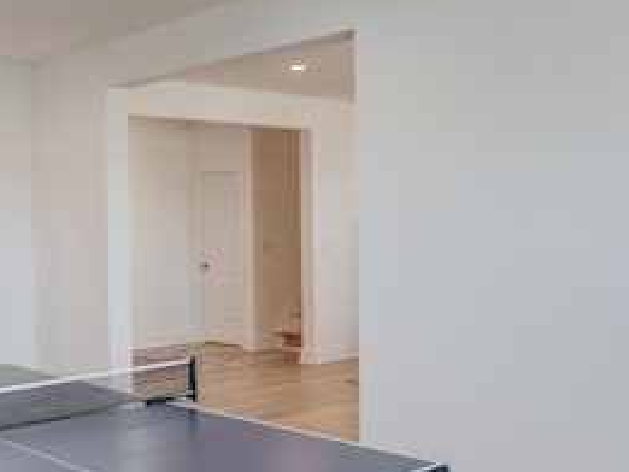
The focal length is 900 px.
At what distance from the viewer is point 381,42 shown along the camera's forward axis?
4.15m

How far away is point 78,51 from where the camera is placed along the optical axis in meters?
5.99

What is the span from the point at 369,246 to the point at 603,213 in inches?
43.9

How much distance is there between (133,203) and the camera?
957 cm

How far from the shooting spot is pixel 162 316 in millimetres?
9788

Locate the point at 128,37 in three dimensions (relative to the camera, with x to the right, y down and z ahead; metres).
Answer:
(-1.17, -1.24, 5.55)

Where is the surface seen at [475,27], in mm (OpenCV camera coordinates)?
(657, -861, 3826)

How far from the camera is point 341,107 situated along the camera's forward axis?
350 inches

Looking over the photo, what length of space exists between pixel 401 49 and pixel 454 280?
3.47 ft

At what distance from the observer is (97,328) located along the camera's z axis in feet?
19.3

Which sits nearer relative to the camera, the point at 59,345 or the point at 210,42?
the point at 210,42

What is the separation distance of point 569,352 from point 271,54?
2245 millimetres

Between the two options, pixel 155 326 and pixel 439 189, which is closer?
pixel 439 189

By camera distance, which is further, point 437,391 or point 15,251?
point 15,251

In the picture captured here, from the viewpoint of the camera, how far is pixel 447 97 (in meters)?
3.92

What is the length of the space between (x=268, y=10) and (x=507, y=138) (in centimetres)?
157

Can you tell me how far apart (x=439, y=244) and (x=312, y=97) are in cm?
479

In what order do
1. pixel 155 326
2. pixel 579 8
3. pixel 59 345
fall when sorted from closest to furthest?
pixel 579 8, pixel 59 345, pixel 155 326

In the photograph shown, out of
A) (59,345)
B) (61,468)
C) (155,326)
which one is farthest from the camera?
(155,326)

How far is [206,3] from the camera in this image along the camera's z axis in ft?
15.9

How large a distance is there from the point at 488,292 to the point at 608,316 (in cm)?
51

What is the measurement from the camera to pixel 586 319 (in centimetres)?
352

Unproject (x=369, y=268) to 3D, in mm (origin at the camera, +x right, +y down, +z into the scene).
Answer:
(249, 153, 4225)
